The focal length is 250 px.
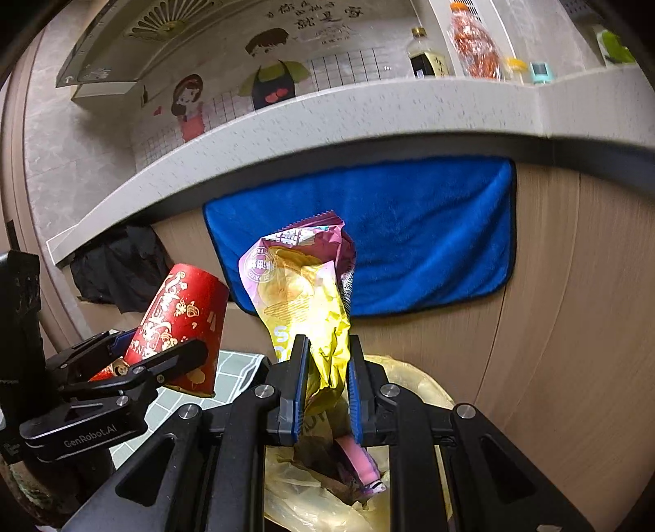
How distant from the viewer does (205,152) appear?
0.764ft

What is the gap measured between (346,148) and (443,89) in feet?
0.368

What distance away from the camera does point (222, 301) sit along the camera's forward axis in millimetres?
173

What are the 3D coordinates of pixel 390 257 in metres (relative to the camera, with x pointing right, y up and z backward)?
(0.068, 0.021, -0.259)

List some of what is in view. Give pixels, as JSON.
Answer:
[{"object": "bin bag", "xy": [413, 384]}]

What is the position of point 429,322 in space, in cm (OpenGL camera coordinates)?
(12.9, -5.7, -29.3)

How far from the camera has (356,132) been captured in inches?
7.70

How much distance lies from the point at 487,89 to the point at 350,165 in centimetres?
16.1

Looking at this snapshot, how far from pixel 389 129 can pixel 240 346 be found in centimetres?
38.3

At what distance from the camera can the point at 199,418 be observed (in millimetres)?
62

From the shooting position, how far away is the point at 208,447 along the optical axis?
5.9cm

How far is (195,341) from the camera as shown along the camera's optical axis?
0.446 ft

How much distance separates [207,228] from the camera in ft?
0.966

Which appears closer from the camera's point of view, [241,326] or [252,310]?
[252,310]

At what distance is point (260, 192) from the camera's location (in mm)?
259

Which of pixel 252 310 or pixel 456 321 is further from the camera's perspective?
pixel 252 310

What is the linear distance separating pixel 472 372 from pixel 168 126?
1313 millimetres

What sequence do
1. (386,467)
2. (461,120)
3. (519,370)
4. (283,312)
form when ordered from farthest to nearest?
(386,467), (519,370), (461,120), (283,312)
